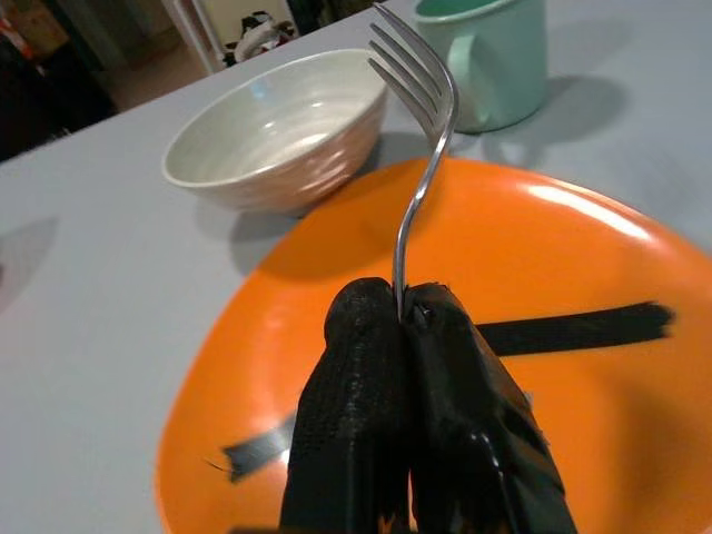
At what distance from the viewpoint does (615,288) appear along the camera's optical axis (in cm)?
17.9

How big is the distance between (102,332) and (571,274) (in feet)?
0.910

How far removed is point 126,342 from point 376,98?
0.675 feet

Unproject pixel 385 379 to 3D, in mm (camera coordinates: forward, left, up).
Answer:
(64, -4, -16)

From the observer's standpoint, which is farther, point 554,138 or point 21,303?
point 21,303

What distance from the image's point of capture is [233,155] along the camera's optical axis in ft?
1.076

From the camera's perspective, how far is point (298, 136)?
33.5 cm

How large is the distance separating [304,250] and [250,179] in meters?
0.052

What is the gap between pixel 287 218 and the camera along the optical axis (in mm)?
304

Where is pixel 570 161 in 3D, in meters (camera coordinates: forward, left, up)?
(0.251, -0.117, 0.059)

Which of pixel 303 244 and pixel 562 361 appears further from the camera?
pixel 303 244

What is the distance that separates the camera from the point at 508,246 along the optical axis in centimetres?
21.6

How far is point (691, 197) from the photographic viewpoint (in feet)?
0.673

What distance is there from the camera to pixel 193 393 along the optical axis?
0.210 m

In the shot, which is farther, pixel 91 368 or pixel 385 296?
pixel 91 368

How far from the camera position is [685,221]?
197 millimetres

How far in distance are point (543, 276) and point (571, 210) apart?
0.121ft

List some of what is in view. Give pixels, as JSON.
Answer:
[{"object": "fork", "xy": [437, 119]}]
